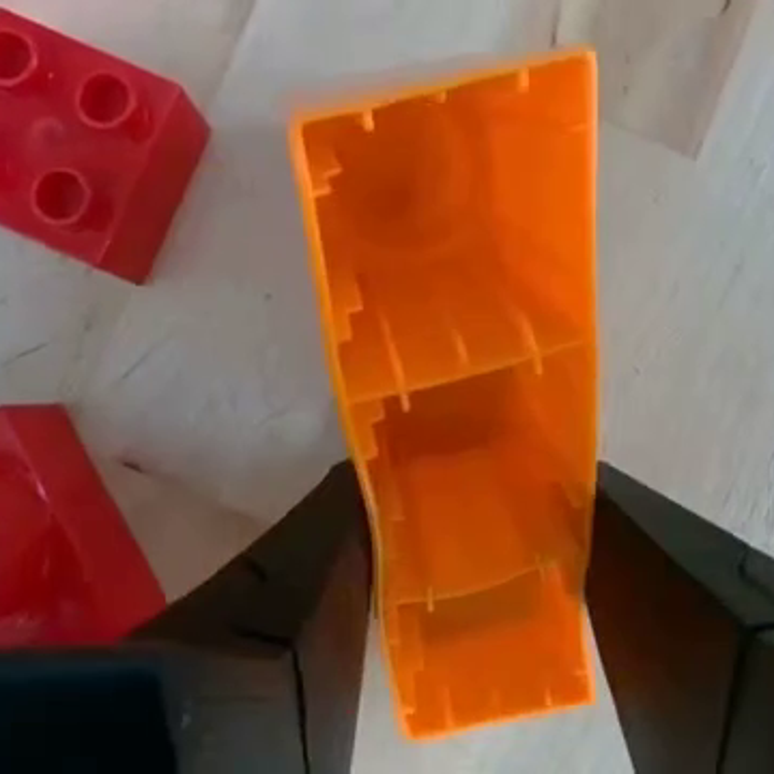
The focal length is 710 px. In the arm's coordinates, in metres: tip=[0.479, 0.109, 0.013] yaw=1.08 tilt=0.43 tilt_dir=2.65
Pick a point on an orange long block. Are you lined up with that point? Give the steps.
Orange long block: pixel (482, 519)
Spot straight below the gripper: (487, 502)
Offset right in the image ≈ -0.001 m
Offset up in the image ≈ -0.002 m
Image right, in the arm's axes = (cos(yaw), sin(yaw)) = (cos(1.08), sin(1.08)) = (0.471, 0.882)
Image up, in the arm's axes = (-sin(yaw), cos(yaw)) = (-0.882, 0.471)
Move = offset right × image right + offset up × image up = -0.001 × (0.471, 0.882) + (-0.002) × (-0.882, 0.471) = (0.001, -0.002) m
Goal = tip + move = (0.479, 0.109) + (0.001, -0.002) = (0.480, 0.107) m
Length of the move = √(0.001² + (-0.002)²) = 0.002 m
Lined up (within 0.02 m)? 0.002 < 0.02, so yes
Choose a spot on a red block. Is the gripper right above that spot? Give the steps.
Red block: pixel (72, 138)
Spot straight below the gripper: (487, 502)
Offset right in the image ≈ -0.064 m
Offset up in the image ≈ 0.056 m
Image right, in the arm's axes = (cos(yaw), sin(yaw)) = (cos(1.08), sin(1.08)) = (0.471, 0.882)
Image up, in the arm's axes = (-sin(yaw), cos(yaw)) = (-0.882, 0.471)
Move = offset right × image right + offset up × image up = -0.064 × (0.471, 0.882) + 0.056 × (-0.882, 0.471) = (-0.080, -0.030) m
Goal = tip + move = (0.479, 0.109) + (-0.080, -0.030) = (0.399, 0.079) m
Length of the move = √((-0.080)² + (-0.030)²) = 0.085 m
Lined up (within 0.02 m)? 0.085 ≥ 0.02, so no
